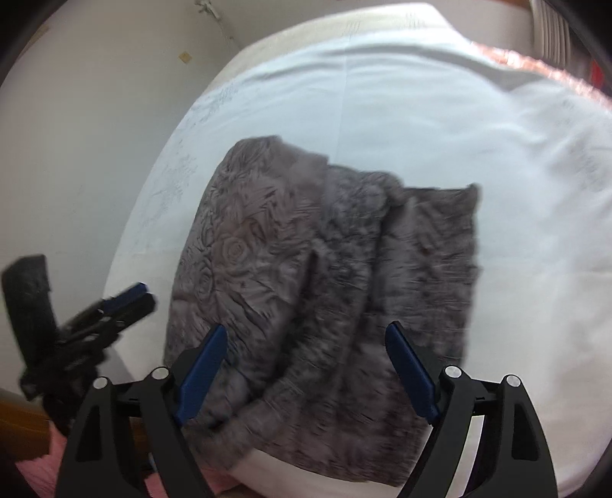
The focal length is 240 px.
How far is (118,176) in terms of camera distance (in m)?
0.820

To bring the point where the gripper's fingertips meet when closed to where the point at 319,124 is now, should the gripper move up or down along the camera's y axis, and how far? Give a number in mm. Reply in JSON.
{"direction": "up", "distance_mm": 249}

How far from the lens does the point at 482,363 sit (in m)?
0.145

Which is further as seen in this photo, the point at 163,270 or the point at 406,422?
the point at 163,270

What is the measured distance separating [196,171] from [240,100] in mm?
248

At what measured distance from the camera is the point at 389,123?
0.271 m

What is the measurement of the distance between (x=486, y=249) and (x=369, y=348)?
0.481 ft

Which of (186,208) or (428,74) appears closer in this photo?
(428,74)

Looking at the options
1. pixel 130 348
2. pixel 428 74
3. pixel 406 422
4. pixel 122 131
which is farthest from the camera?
pixel 122 131

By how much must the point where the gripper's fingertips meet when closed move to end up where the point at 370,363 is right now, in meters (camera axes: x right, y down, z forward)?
(0.050, 0.046, 0.040)

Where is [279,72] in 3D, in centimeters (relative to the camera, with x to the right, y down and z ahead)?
(-6.9, -51.5, 49.8)

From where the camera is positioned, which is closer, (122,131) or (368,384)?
(368,384)

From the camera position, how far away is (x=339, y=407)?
0.546 ft

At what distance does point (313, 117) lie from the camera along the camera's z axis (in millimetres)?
343

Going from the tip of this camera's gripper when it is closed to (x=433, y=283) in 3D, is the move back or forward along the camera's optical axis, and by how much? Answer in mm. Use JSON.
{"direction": "forward", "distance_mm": 45}

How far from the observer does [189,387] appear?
7.1 cm

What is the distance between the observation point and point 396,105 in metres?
0.278

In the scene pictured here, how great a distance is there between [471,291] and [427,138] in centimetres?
19.2

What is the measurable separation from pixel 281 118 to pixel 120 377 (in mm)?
643

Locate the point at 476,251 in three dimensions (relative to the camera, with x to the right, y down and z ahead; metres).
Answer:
(0.157, -0.007, 0.174)

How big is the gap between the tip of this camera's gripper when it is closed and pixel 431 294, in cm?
11.1

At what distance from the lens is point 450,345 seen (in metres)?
0.155

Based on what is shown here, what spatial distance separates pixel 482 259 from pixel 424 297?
0.078 metres

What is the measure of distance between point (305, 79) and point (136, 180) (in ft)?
3.136

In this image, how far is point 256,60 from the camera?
64.3cm

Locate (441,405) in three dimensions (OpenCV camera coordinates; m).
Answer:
(0.047, 0.050, 0.060)

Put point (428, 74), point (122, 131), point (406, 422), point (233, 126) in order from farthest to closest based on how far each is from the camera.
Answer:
point (122, 131), point (233, 126), point (428, 74), point (406, 422)
